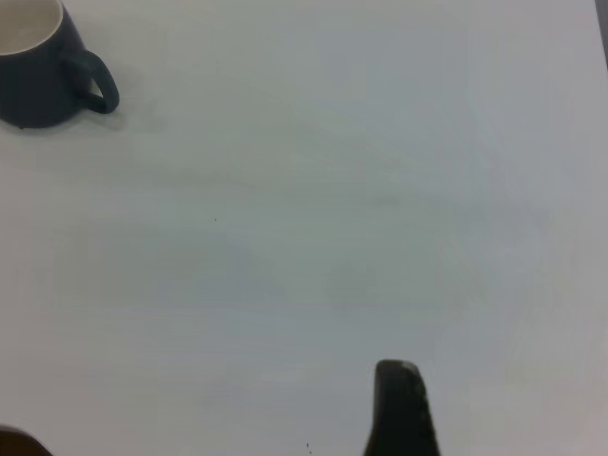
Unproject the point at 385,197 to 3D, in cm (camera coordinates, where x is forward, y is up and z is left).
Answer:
(54.8, 2.6, -6.8)

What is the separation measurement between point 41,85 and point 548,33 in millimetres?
467

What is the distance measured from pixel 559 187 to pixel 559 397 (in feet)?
0.591

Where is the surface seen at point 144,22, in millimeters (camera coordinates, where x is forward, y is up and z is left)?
(626, 195, 151)

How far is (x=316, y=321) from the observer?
0.491m

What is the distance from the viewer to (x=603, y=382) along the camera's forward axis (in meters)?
0.482

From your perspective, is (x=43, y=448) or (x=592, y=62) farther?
(x=592, y=62)

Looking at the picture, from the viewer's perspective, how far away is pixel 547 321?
0.502 metres

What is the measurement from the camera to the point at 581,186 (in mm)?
564

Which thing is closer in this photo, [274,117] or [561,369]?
[561,369]

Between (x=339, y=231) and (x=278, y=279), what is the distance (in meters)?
0.065

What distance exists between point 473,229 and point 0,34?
40.4 centimetres

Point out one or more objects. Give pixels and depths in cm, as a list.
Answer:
- grey cup (20,63): 48.8 cm

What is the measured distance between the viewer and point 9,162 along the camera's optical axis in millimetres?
543

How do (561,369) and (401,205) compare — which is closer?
(561,369)

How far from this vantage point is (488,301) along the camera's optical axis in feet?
1.664

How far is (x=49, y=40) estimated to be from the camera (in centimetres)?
48.9

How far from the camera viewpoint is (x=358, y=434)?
0.454 meters
